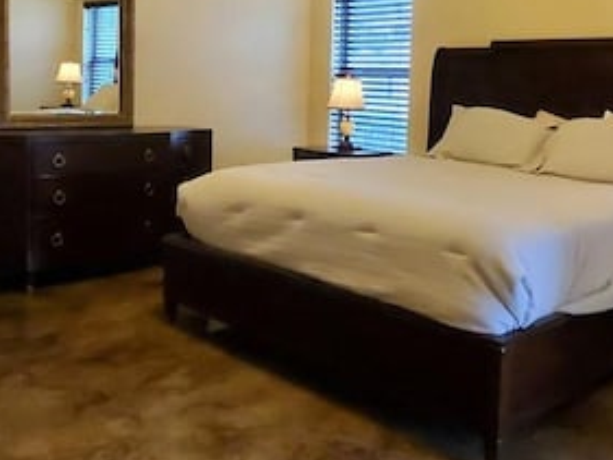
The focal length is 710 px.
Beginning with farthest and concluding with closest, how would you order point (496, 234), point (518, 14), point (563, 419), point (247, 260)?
point (518, 14) → point (247, 260) → point (563, 419) → point (496, 234)

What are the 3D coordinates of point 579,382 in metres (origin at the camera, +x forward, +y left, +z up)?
(2.55, -0.97, -0.53)

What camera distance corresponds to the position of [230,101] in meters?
5.18

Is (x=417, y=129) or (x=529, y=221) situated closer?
(x=529, y=221)

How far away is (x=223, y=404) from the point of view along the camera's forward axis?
2726 mm

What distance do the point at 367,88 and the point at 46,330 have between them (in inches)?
113

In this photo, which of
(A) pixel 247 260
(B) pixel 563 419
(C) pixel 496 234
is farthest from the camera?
(A) pixel 247 260

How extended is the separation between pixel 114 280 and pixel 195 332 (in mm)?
1057

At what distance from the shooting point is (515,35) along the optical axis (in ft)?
13.8

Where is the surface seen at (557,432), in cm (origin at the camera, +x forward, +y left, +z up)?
(252, -87, -69)

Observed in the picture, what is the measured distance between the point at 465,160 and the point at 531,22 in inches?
38.7

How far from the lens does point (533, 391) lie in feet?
7.63

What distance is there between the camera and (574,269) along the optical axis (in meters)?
2.35

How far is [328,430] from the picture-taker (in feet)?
8.31

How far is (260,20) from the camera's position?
5199 mm

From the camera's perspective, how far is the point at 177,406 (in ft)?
8.89

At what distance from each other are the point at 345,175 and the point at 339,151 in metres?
1.67

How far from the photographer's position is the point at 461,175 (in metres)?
3.38

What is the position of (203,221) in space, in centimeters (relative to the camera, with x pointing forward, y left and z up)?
(328, 45, 5)

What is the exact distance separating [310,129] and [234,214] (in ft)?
8.86

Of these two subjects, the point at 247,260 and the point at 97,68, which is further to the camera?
the point at 97,68

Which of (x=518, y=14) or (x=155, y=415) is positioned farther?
(x=518, y=14)

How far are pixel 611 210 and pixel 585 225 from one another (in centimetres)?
29
